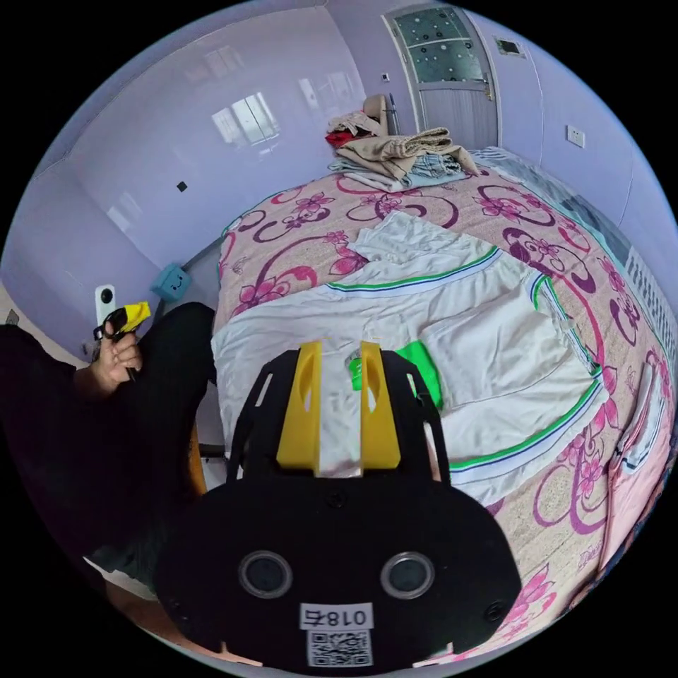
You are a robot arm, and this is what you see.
Guess how far pixel x=237, y=330 is from the lens. A rough figure will do.
The range from the camera to pixel x=237, y=330 is 35 cm.
What distance separates pixel x=260, y=438 from pixel x=414, y=227? A rough figure will do.
The Euclidean distance from pixel x=260, y=438 to pixel x=414, y=227 measures 46 cm.
distance from pixel x=276, y=324 to pixel x=226, y=294? A rough figure will do.
The distance separating pixel x=276, y=324 and pixel x=226, y=294 is roughly 21 cm.
Distance of pixel x=226, y=294 from the lens? A rough figure will do.
The scene depth at pixel x=226, y=294 is 42 cm.
Let me check the distance from pixel x=361, y=284 to pixel x=237, y=330. A rough figure will do.
The distance from pixel x=361, y=284 to pixel x=237, y=330 is 24 cm.
Pixel x=185, y=402 and pixel x=260, y=438: which one is nearer to the camera?
Between pixel x=260, y=438 and pixel x=185, y=402, the nearer to the camera turns out to be pixel x=260, y=438.
